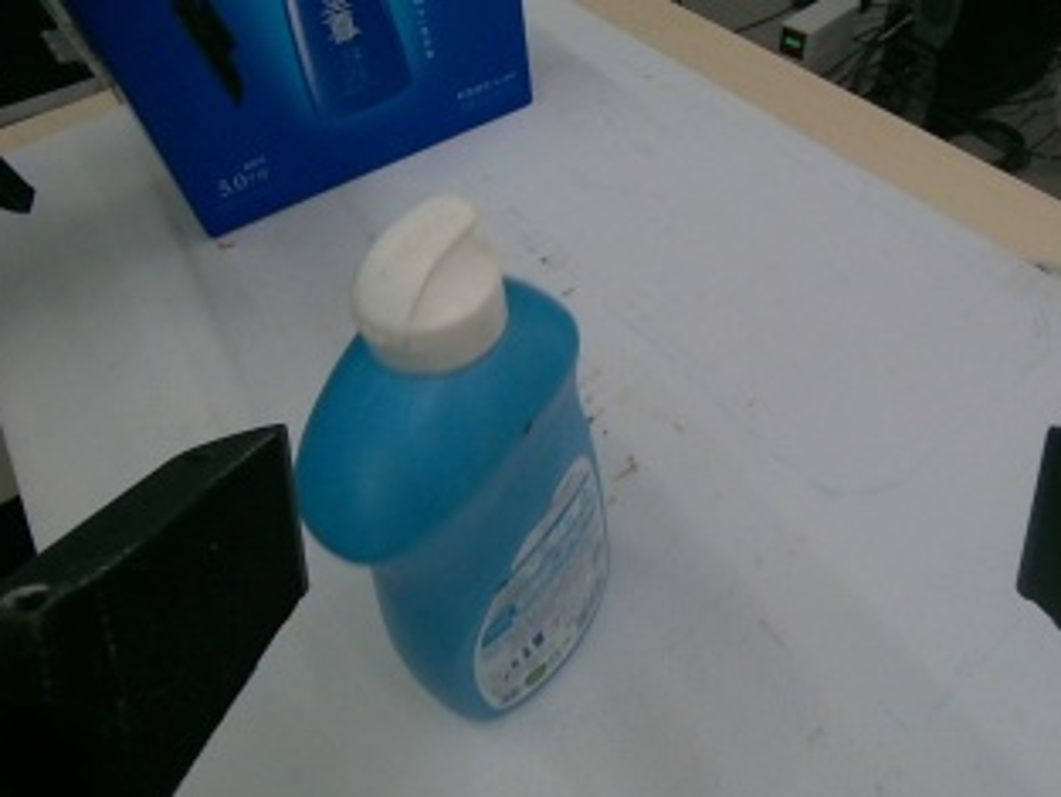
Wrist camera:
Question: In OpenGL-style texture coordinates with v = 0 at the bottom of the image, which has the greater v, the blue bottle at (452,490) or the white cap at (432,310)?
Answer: the white cap

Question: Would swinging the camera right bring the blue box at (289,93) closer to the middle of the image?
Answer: no

